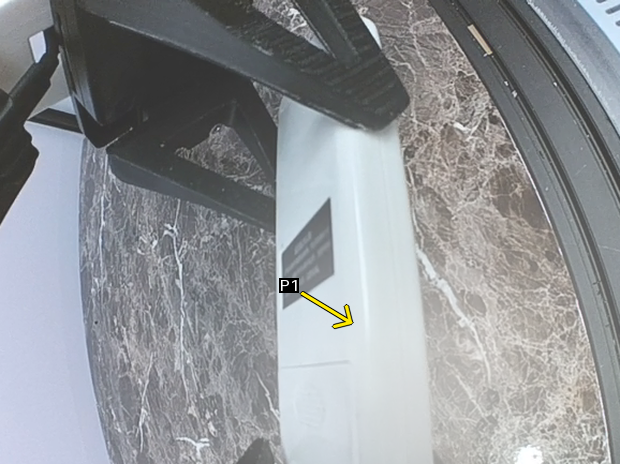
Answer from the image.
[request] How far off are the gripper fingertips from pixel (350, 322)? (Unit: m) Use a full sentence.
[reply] The distance separating pixel (350, 322) from the fingertips is 0.051 m.
